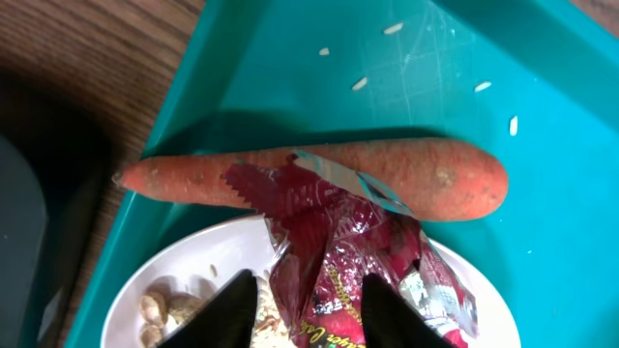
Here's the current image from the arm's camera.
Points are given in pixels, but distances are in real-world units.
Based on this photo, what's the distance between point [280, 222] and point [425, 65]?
7 centimeters
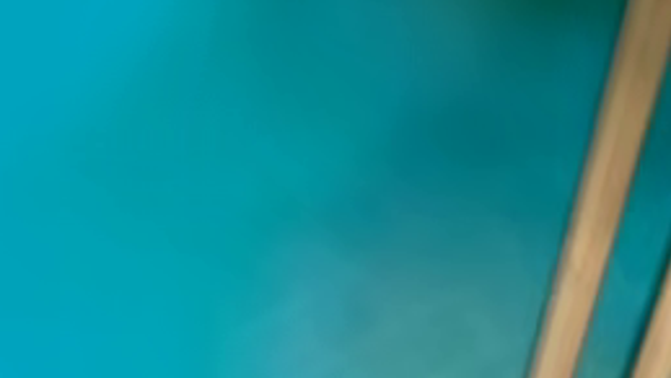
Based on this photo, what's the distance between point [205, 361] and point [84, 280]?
3 centimeters
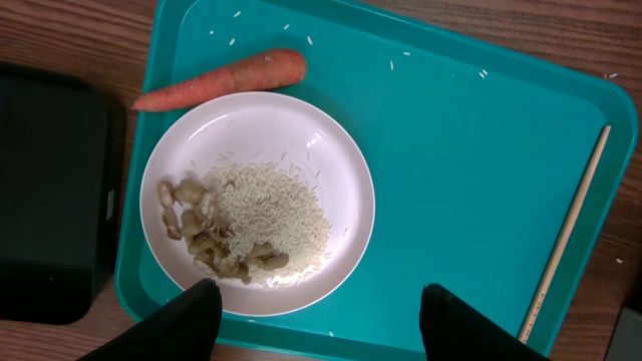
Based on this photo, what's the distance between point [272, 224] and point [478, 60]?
22 centimeters
